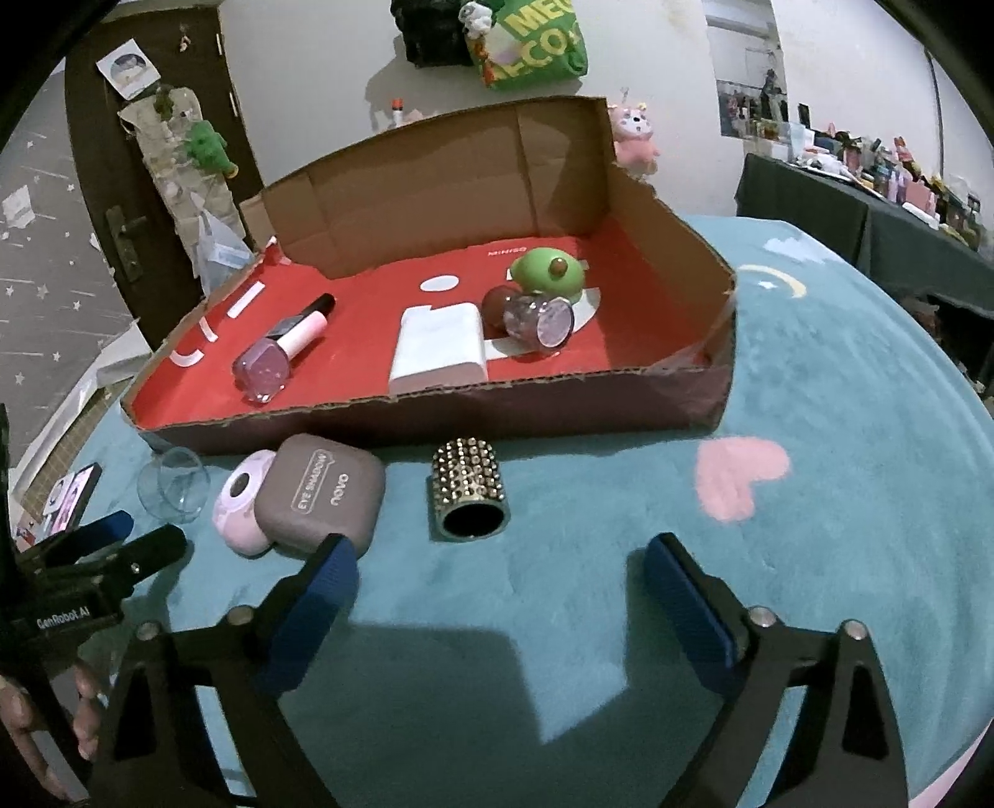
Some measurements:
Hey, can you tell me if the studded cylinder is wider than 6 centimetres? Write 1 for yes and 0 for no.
0
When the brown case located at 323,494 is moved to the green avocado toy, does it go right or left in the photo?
right
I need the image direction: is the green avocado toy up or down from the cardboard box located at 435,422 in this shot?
up
